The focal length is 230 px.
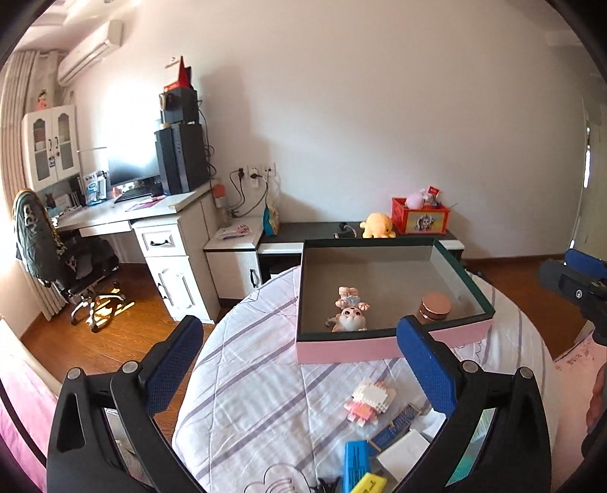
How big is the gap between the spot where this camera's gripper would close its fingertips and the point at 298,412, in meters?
0.16

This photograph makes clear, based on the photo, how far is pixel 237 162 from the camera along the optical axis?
52.88 inches

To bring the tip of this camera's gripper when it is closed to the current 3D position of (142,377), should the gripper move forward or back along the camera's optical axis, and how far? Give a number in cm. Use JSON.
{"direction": "back", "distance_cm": 7.3}

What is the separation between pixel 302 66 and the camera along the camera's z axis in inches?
41.59

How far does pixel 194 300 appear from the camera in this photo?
1.18 m

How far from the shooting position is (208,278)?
125.3cm

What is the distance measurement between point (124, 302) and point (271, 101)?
5.805 ft

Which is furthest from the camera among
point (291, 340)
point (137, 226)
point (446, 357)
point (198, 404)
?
point (137, 226)

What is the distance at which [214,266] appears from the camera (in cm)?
124.9

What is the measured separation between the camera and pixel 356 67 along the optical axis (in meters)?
1.04

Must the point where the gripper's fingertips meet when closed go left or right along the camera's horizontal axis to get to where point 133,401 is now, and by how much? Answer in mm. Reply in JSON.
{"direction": "left", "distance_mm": 49}

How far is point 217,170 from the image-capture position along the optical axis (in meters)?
1.37

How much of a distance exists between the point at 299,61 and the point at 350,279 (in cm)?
131.6

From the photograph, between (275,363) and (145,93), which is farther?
(145,93)

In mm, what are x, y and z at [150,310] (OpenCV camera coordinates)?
(-1037, 429, 1361)

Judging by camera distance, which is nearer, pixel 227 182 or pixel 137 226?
pixel 137 226

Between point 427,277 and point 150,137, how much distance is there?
1.56m

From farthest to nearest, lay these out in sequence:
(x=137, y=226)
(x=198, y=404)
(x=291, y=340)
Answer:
(x=137, y=226) → (x=291, y=340) → (x=198, y=404)

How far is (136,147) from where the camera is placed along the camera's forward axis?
114.3cm

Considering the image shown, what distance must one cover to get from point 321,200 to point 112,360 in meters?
1.66

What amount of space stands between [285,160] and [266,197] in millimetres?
250

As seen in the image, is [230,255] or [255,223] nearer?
[230,255]

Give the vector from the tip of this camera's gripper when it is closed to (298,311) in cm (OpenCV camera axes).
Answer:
(0.1, 4.2, 15.1)

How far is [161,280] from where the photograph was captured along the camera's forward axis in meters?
1.12

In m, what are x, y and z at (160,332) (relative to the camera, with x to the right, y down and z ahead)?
(-0.845, 0.511, 1.193)

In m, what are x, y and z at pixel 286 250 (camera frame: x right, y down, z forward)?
(-0.058, 0.002, 1.195)

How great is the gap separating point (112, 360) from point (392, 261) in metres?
1.54
